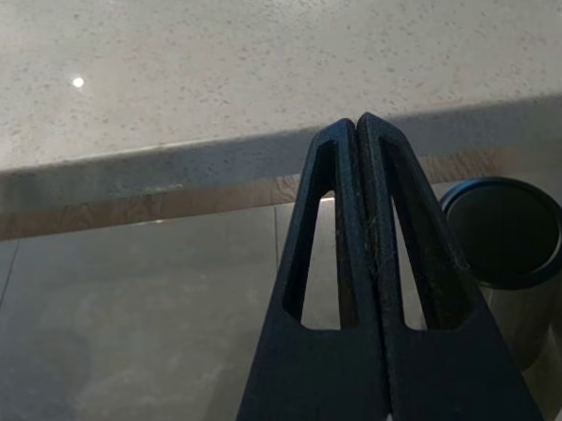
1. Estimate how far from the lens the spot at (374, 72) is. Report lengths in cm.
About 35.7 centimeters.
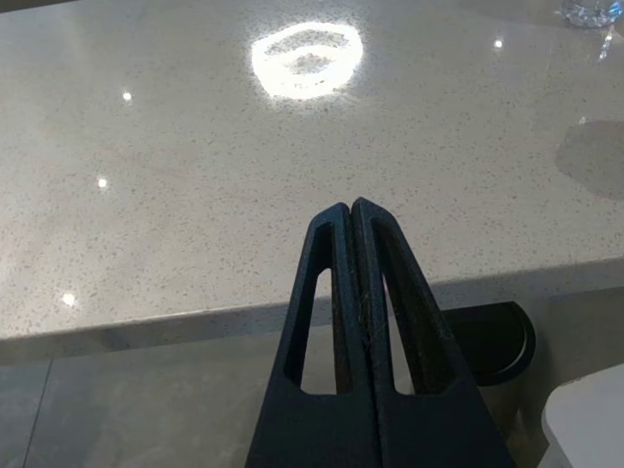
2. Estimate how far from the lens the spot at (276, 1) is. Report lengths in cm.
About 73.2 centimeters.
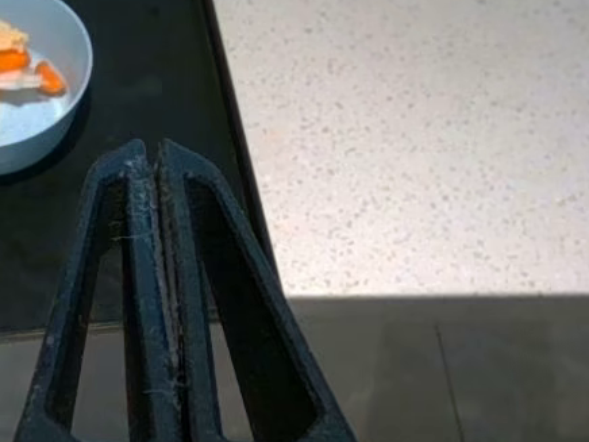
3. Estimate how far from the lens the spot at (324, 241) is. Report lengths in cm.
About 51.1 centimeters.
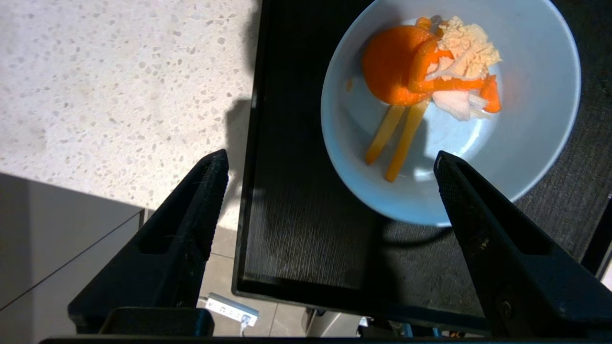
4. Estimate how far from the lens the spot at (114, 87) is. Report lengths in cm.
About 21.0 centimeters.
